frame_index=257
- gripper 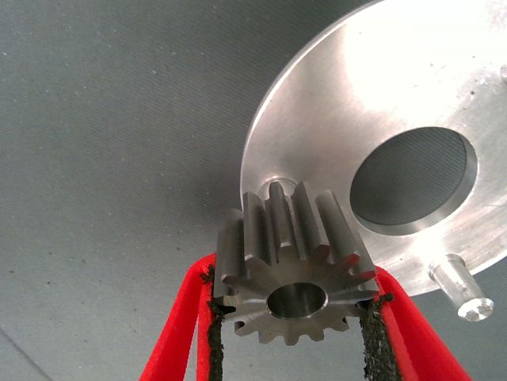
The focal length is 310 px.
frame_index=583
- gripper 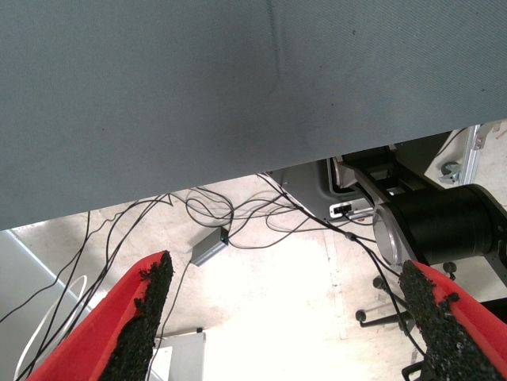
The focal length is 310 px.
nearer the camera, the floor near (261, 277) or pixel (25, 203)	pixel (25, 203)
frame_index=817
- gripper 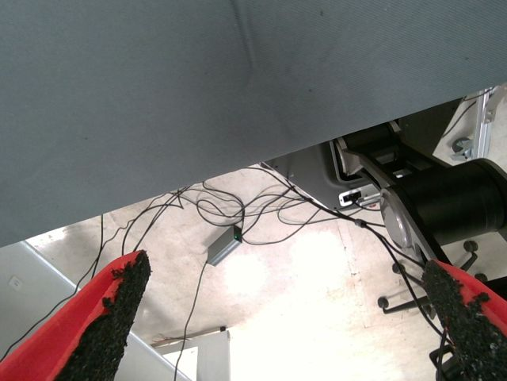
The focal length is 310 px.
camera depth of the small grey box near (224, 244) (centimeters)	144
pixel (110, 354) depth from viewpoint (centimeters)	7
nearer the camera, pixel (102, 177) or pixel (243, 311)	pixel (102, 177)
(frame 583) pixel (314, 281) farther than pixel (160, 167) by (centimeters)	149
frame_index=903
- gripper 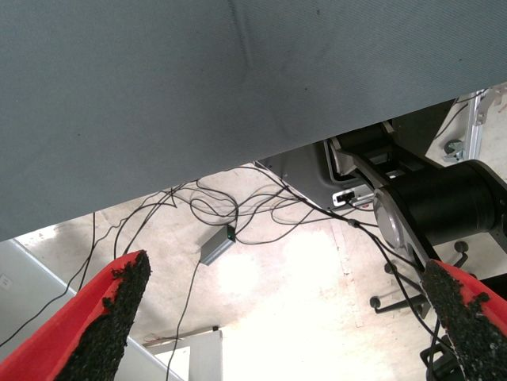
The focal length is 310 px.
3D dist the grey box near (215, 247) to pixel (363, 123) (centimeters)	128
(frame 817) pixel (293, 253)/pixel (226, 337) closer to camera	pixel (293, 253)
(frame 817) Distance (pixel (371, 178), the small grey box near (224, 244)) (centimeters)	86
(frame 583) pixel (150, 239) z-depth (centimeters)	145
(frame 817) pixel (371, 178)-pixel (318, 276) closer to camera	pixel (371, 178)
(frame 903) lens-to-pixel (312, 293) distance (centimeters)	183
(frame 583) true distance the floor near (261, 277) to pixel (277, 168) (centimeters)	150
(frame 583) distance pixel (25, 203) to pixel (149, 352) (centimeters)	22
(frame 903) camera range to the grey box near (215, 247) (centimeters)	144
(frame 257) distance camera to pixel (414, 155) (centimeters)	12
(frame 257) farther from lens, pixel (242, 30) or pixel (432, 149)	pixel (432, 149)
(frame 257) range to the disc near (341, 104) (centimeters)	10
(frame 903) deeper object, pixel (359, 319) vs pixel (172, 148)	pixel (359, 319)
